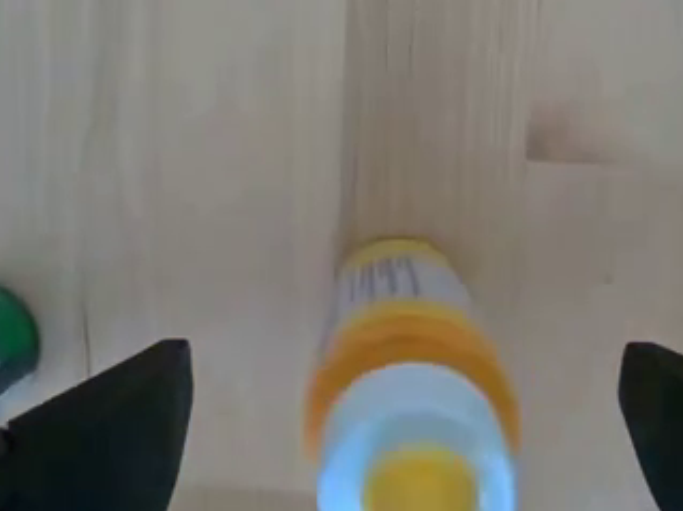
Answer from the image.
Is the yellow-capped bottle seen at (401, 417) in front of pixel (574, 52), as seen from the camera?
yes
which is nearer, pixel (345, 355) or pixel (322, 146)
pixel (345, 355)
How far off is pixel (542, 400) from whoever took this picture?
7.4 inches
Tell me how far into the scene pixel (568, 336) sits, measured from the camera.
7.2 inches
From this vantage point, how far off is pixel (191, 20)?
6.8 inches
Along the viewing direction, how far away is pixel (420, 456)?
3.5 inches
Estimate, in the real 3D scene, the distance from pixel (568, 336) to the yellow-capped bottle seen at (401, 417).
4.2 inches
